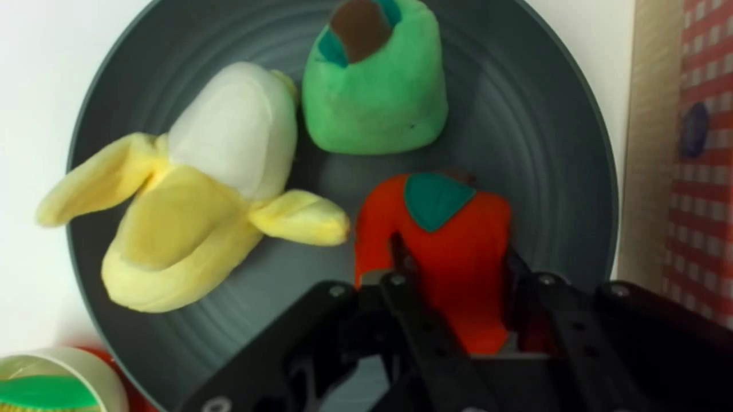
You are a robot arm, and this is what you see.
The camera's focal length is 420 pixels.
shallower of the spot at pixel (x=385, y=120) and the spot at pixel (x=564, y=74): spot at pixel (x=385, y=120)
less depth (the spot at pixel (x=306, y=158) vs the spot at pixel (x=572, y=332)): spot at pixel (x=572, y=332)
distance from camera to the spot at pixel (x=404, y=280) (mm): 126
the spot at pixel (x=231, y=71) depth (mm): 165
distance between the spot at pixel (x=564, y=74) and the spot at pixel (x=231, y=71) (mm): 142
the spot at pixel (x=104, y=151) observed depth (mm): 165
